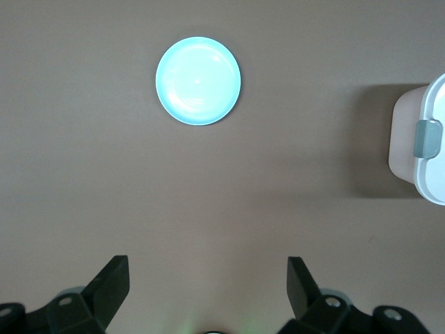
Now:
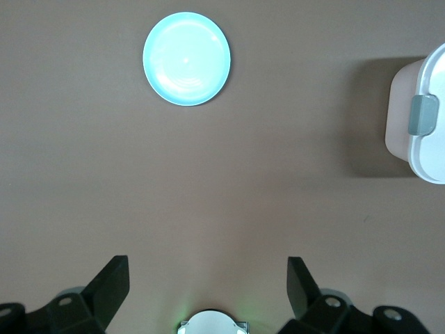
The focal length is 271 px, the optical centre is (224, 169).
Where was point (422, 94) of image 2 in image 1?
[426, 119]
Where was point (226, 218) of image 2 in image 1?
[232, 237]
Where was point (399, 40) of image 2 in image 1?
[400, 67]
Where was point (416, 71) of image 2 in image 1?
[419, 97]
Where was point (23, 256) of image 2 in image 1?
[22, 273]
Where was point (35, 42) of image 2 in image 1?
[51, 61]
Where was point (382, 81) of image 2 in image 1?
[384, 106]
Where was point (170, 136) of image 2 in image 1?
[179, 154]
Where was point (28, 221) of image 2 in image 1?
[30, 237]
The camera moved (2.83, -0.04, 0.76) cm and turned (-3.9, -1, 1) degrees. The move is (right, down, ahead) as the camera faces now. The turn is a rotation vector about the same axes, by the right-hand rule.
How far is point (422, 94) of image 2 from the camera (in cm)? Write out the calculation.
Match in image 1: (426, 119)
Lens distortion: small
With the camera's turn undone = (426, 119) rotated by (3.9, 1, -1) degrees = (436, 95)
Parallax in x = 436 − 422 = 14 px
Pixels from centre = 436 − 224 = 212 px
Depth = (focal length × move right − pixels from centre × move ahead) / parallax = (271 × 2.83 − 212 × 0.76) / 14 = (766.93 − 161.12) / 14 = 605.81 / 14 = 43.3 cm
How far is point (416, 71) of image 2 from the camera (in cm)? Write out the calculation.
Match in image 1: (419, 97)
Lens distortion: small
With the camera's turn undone = (419, 97) rotated by (3.9, 1, -1) degrees = (429, 72)
Parallax in x = 429 − 416 = 13 px
Pixels from centre = 429 − 224 = 205 px
Depth = (focal length × move right − pixels from centre × move ahead) / parallax = (271 × 2.83 − 205 × 0.76) / 13 = (766.93 − 155.8) / 13 = 611.13 / 13 = 47.0 cm
